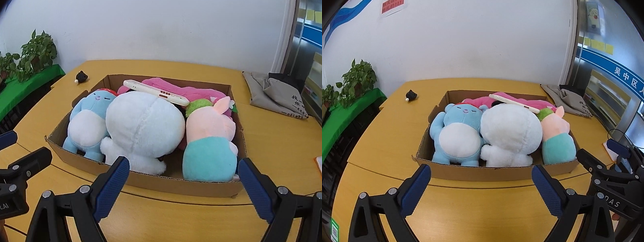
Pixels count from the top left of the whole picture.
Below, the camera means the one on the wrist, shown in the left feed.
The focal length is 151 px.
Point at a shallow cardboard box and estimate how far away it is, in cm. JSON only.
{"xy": [182, 184], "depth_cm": 23.9}
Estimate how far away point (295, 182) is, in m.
0.295
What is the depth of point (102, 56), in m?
0.891
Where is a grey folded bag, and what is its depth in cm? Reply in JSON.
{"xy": [274, 96], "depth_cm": 55.6}
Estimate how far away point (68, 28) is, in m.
0.736
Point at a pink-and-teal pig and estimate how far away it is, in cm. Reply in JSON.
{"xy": [208, 142], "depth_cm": 25.9}
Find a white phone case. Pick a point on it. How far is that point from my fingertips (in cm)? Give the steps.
Where the fingertips would meet: at (183, 157), depth ~ 12.9 cm
White phone case: at (155, 92), depth ~ 30.4 cm
Ahead = object depth - fingertip depth = 30.4 - 12.9 = 17.5 cm
Right of the fingertips ~ -5.7 cm
Down from the fingertips ~ -8.5 cm
Total distance = sqrt(ahead**2 + right**2 + down**2) = sqrt(17.5**2 + (-5.7)**2 + (-8.5)**2) = 20.3 cm
